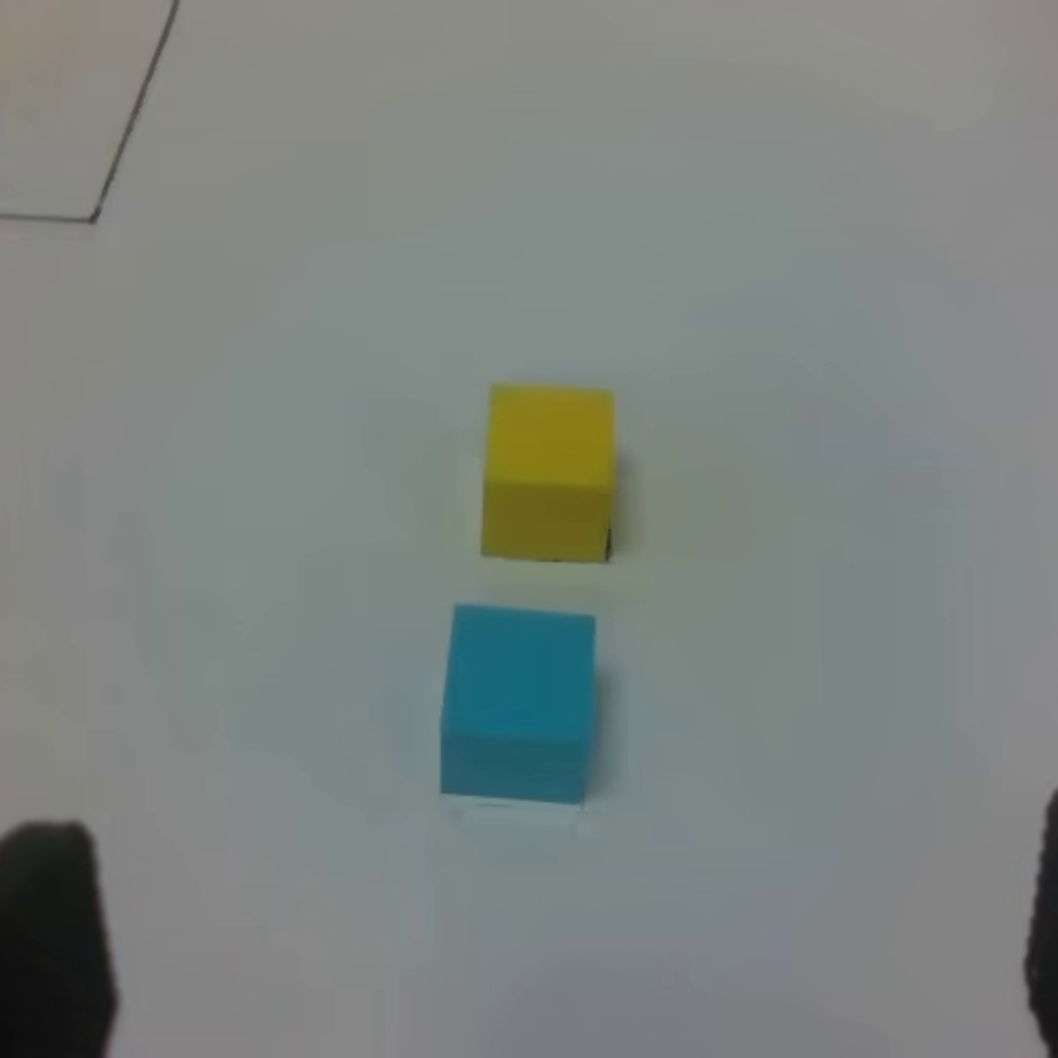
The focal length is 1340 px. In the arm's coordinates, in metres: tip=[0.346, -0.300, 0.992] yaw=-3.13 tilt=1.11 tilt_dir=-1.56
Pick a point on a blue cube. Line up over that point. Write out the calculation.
Blue cube: pixel (521, 702)
Going straight down, the gripper lands: below the image
Error right in the image ≈ 0.009 m
Error up in the image ≈ 0.150 m
Image right, in the arm's axes = (cos(yaw), sin(yaw)) = (cos(-3.13), sin(-3.13)) = (-1.000, -0.012)
Image up, in the arm's axes = (-sin(yaw), cos(yaw)) = (0.012, -1.000)
Move = error right · image right + error up · image up = 0.009 · (-1.000, -0.012) + 0.150 · (0.012, -1.000) = (-0.007, -0.150) m
Target = tip + move = (0.346, -0.300) + (-0.007, -0.150) = (0.339, -0.450) m
Distance to move = √((-0.007)² + (-0.150)²) = 0.150 m
Already lined up (within 0.02 m)? 0.150 ≥ 0.02, so no
